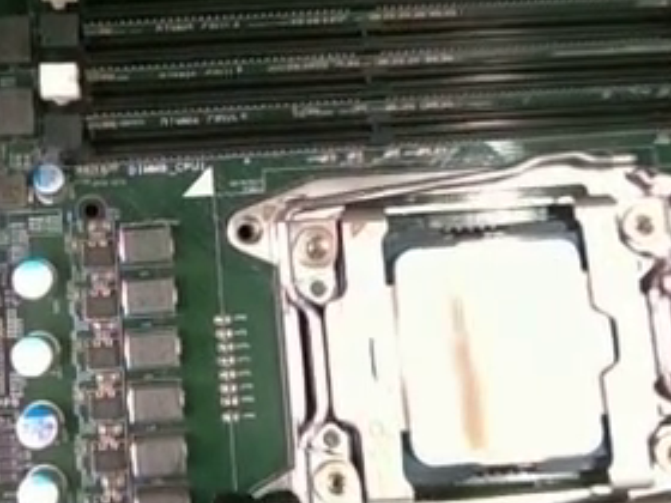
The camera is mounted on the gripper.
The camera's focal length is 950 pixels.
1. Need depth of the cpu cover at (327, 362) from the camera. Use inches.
7.7
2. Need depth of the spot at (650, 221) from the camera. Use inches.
8.2
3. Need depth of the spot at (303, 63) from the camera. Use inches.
7.9
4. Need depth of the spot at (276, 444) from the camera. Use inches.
7.7
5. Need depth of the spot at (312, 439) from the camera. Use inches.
7.6
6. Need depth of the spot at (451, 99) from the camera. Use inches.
8.2
